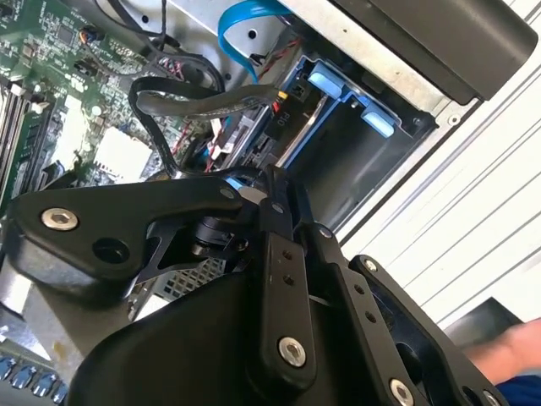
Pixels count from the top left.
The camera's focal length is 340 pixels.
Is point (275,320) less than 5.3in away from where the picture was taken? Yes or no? Yes
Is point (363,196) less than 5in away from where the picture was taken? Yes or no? No
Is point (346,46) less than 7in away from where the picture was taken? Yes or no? Yes
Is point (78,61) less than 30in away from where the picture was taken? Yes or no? Yes
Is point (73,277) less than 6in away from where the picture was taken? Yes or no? Yes
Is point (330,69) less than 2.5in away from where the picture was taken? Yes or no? No
